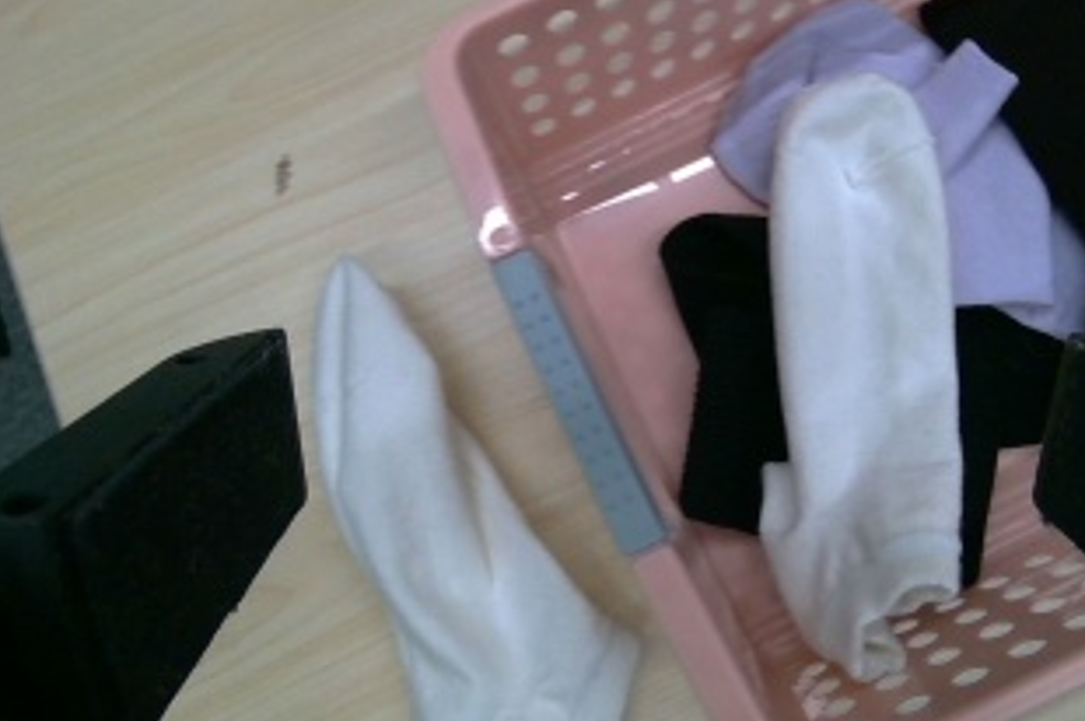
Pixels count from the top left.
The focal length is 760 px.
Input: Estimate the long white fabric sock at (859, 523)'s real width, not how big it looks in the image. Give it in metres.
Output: about 0.047 metres
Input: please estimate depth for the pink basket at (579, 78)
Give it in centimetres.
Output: about 24.2 centimetres
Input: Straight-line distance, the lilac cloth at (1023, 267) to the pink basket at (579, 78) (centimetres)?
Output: about 15.5 centimetres
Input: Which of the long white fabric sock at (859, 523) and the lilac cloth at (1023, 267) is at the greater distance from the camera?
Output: the lilac cloth
